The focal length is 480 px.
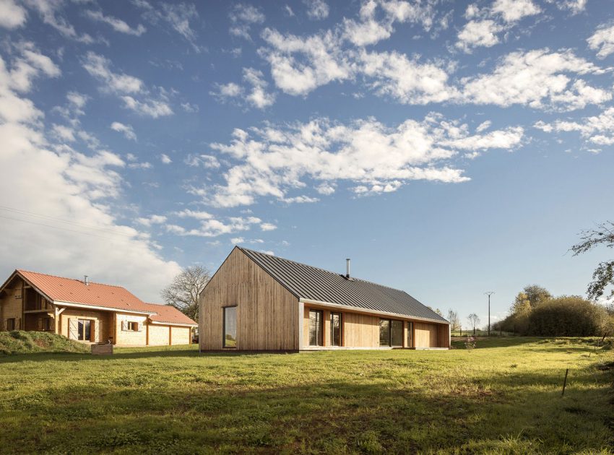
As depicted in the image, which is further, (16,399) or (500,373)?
(500,373)

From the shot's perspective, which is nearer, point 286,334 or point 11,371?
point 11,371

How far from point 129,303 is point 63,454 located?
118ft

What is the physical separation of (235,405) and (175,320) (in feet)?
124

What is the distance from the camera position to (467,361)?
17453 millimetres

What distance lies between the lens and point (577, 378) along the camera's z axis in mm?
13555

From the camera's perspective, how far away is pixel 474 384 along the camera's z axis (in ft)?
38.1

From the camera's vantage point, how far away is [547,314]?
50.7m

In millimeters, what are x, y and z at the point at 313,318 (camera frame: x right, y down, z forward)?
(344, 4581, 23906)

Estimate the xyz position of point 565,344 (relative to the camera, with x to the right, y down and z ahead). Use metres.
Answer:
(19.61, 8.86, 36.22)

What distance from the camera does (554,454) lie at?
670 cm

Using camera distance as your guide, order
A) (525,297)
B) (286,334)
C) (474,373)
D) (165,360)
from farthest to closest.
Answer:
(525,297) > (286,334) > (165,360) > (474,373)

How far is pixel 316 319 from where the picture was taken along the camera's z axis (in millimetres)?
24078

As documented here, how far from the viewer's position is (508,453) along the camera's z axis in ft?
21.7

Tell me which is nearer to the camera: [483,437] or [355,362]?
[483,437]

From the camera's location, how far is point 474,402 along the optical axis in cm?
955

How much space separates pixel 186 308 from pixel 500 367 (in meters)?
47.1

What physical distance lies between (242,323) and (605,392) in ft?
56.1

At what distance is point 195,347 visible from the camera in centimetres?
3419

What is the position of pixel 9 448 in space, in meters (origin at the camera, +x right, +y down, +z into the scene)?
(-4.24, 3.15, 6.81)

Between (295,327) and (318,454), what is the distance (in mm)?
15778

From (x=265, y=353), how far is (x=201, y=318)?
6427mm

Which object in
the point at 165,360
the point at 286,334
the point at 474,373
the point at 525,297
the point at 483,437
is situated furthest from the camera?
the point at 525,297
